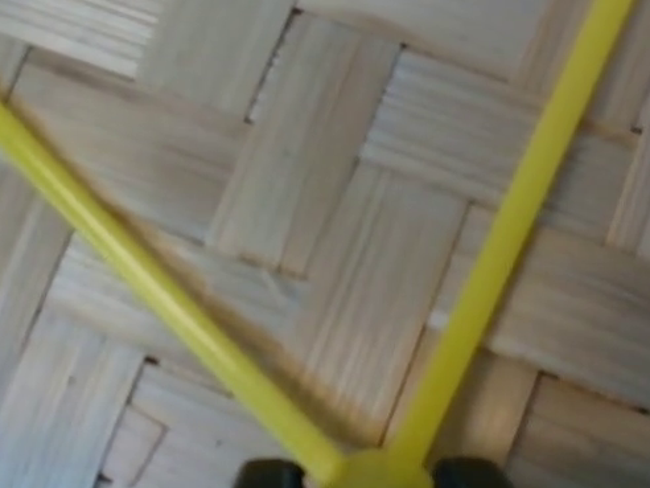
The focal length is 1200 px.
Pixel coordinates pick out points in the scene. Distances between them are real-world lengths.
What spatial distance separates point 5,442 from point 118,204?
3.3cm

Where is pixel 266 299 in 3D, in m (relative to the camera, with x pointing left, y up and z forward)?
(0.007, -0.007, 0.147)

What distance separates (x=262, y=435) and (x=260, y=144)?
0.117ft

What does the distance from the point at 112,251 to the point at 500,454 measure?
0.175 ft

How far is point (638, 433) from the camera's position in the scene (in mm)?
140

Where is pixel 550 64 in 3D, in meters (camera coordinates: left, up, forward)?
(-0.027, 0.021, 0.143)

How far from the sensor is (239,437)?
0.477ft

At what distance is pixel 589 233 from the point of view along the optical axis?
142 millimetres

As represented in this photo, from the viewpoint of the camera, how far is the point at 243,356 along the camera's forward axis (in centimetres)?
14.5

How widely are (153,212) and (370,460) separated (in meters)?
0.042

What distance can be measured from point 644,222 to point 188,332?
5.6 centimetres

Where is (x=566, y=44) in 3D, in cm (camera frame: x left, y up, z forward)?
(-2.9, 2.4, 14.3)

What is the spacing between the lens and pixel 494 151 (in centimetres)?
14.3

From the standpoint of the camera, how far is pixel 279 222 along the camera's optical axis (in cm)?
14.7

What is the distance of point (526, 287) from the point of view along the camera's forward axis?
14.3 centimetres

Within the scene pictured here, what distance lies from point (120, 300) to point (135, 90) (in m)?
0.027

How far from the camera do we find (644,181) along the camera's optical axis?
0.142m

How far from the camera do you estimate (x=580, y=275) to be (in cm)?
14.2
